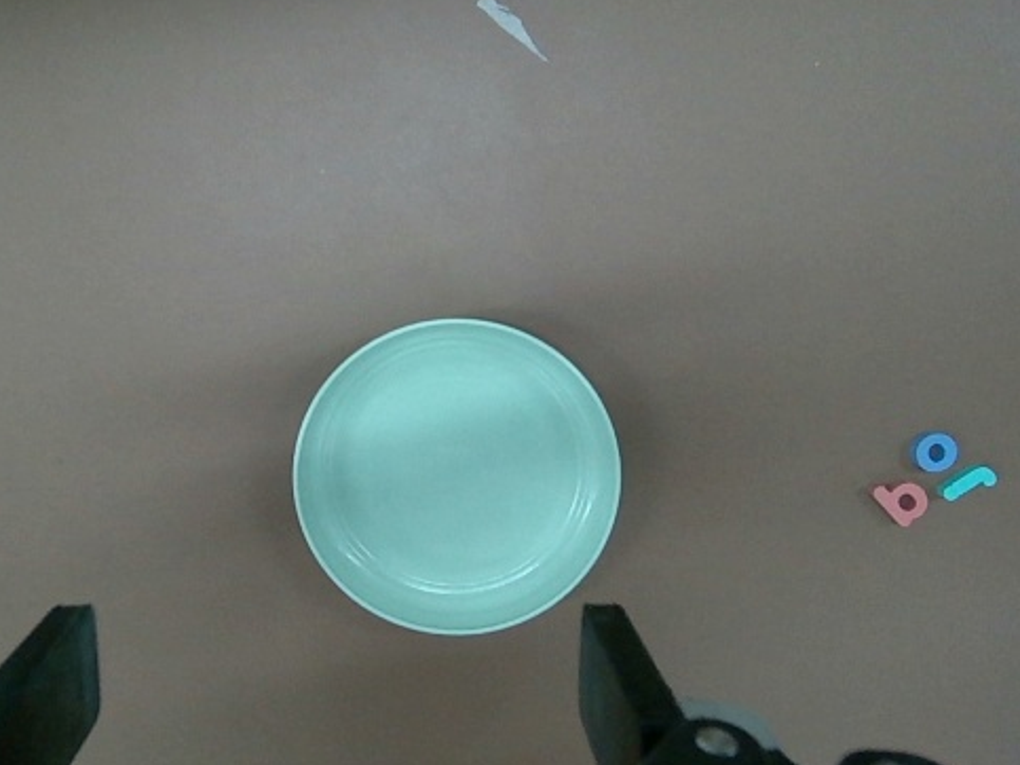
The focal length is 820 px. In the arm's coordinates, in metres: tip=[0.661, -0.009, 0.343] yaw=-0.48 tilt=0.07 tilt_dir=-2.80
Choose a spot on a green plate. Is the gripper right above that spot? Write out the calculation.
Green plate: at (459, 461)
Where the gripper would land: (400, 341)
Error right in the picture ≈ 0.036 m
Error up in the picture ≈ -0.079 m
Picture right, in the arm's axes = (cos(yaw), sin(yaw)) = (cos(-0.48), sin(-0.48)) = (0.887, -0.462)
Picture up, in the arm's axes = (-sin(yaw), cos(yaw)) = (0.462, 0.887)
Move = error right × picture right + error up × picture up = 0.036 × (0.887, -0.462) + (-0.079) × (0.462, 0.887) = (-0.005, -0.087) m
Goal = tip + move = (0.661, -0.009) + (-0.005, -0.087) = (0.656, -0.096) m
Distance to move = √((-0.005)² + (-0.087)²) = 0.087 m
Lined up (within 0.02 m)? 0.087 ≥ 0.02, so no
